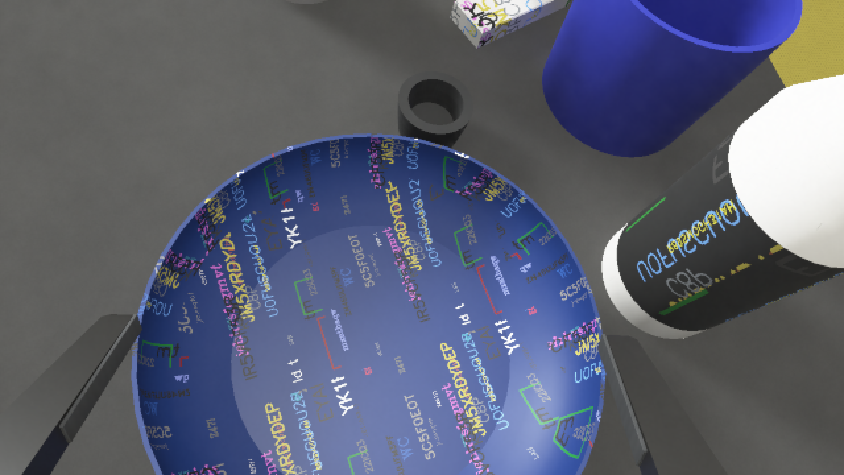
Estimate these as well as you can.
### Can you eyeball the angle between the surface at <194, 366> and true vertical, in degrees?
50 deg

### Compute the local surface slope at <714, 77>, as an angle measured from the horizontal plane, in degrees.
88 deg

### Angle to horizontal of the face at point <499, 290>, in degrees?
32 deg

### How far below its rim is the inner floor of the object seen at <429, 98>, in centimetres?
1.6 cm

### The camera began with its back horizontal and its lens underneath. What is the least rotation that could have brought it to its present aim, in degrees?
26 deg

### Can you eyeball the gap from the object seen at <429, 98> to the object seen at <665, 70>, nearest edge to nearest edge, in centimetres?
5.1 cm

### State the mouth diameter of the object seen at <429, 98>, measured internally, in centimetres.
2.7 cm

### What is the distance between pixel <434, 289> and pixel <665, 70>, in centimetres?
13.6 cm

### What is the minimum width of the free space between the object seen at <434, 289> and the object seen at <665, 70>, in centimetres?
7.5 cm

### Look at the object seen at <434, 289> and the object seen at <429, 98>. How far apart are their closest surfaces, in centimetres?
2.4 cm

